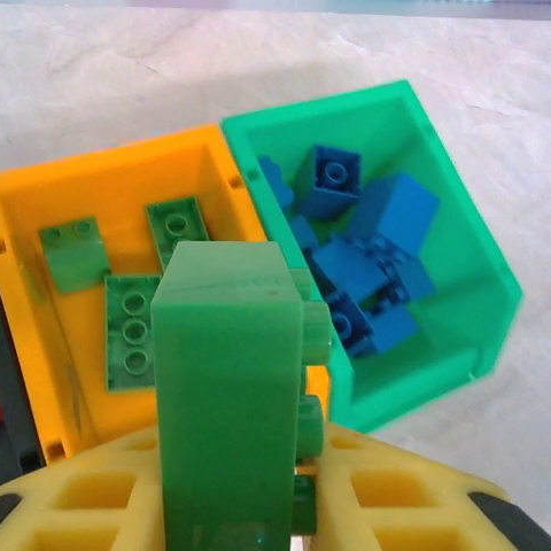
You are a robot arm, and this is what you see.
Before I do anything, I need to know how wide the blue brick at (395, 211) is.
4.3 cm
